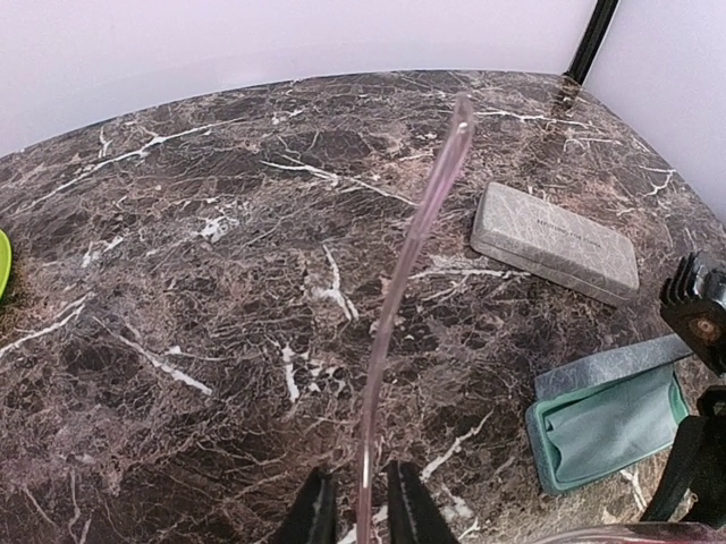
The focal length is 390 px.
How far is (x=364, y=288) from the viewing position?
0.953ft

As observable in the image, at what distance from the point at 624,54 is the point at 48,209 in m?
0.970

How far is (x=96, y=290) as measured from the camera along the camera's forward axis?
0.263 m

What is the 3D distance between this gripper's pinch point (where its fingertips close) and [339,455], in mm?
137

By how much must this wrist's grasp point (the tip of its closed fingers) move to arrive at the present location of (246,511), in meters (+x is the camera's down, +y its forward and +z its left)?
(0.084, 0.098, 0.064)

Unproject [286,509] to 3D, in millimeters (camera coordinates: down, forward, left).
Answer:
(137, 195, 39)

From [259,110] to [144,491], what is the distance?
40.1 cm

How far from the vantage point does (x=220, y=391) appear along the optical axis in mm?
233

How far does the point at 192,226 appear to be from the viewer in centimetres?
31.1

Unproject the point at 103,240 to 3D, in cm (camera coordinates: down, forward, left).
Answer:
(-2.8, 29.2, 21.9)

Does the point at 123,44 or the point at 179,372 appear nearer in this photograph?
the point at 179,372

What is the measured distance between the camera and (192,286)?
0.906 feet

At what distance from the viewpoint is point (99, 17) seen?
31.5 cm

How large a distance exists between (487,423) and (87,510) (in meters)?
0.267

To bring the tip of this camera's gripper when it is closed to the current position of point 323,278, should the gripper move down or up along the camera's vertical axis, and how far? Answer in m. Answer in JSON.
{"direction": "up", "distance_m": 0.050}

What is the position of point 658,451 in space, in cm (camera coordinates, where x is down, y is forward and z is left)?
(13.6, 21.1, -23.2)

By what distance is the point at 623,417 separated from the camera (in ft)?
0.757

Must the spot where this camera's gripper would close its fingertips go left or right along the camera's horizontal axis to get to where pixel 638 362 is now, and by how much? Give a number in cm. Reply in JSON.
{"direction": "right", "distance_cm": 15.9}

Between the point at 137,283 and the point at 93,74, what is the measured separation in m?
0.314

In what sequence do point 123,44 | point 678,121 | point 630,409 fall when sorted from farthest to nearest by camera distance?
point 678,121
point 123,44
point 630,409

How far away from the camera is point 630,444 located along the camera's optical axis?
0.723 feet

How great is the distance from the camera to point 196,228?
30.9 centimetres

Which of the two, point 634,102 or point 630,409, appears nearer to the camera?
point 630,409

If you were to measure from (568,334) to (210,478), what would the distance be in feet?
0.931

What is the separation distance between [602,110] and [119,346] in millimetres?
787

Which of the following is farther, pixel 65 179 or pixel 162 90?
pixel 162 90

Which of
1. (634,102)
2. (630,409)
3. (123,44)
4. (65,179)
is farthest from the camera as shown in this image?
(634,102)
